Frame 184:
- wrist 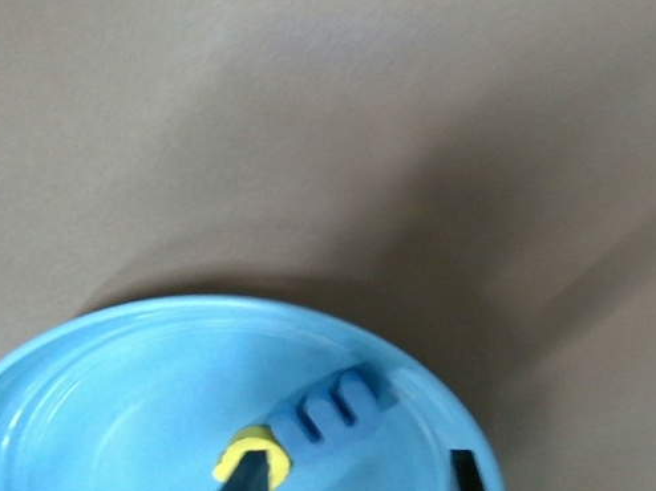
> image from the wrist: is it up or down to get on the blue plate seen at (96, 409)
Up.
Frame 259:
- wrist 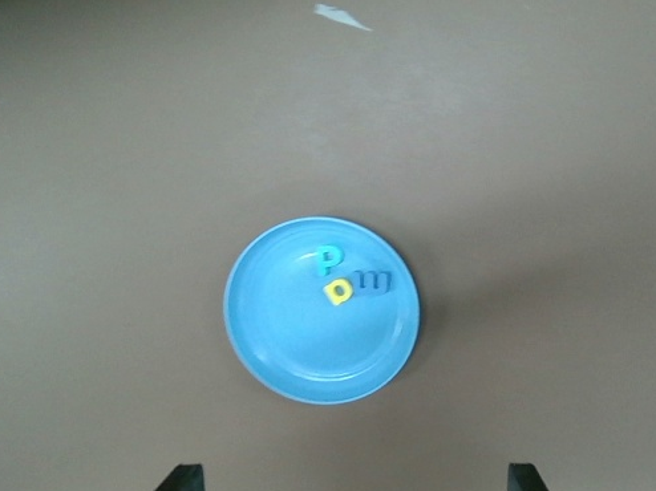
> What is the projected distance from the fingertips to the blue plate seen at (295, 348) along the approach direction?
37.9 centimetres.
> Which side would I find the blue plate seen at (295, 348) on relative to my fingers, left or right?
Left.
